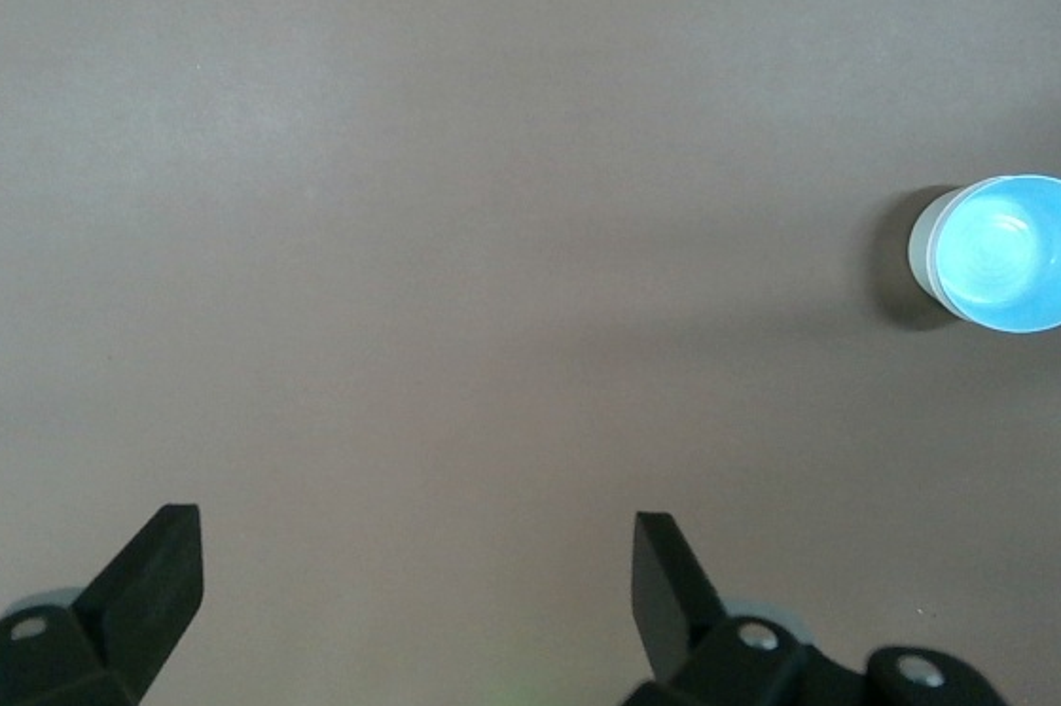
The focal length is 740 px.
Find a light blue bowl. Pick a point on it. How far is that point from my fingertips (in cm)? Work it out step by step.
Where the fingertips would meet: pixel (418, 554), depth: about 16.4 cm
Light blue bowl: pixel (986, 245), depth: about 59.1 cm
Forward = object depth - fingertip depth = 59.1 - 16.4 = 42.7 cm
Right of the fingertips: about 43.4 cm
Down from the fingertips: about -8.8 cm
Total distance = sqrt(forward^2 + right^2 + down^2) = sqrt(42.7^2 + 43.4^2 + (-8.8)^2) = 61.5 cm
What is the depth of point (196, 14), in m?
0.586
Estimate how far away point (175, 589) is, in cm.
13.9
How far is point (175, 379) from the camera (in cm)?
62.9
